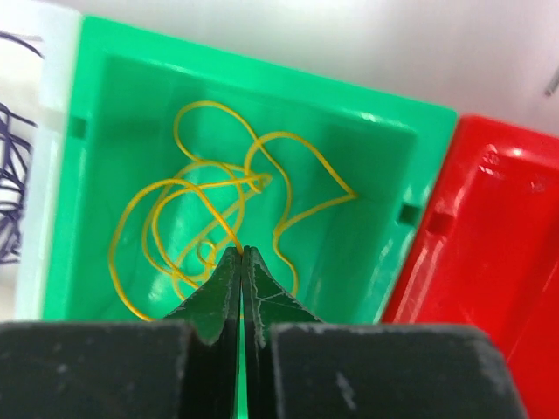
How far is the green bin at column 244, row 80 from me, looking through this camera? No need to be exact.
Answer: 12 centimetres
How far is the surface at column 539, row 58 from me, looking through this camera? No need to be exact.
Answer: 19 centimetres
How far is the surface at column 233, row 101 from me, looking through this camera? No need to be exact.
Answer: 19 centimetres
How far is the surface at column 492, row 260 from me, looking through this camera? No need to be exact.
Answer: 21 centimetres
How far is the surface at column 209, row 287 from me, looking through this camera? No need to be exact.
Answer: 10 centimetres
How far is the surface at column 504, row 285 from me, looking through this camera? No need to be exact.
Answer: 22 centimetres
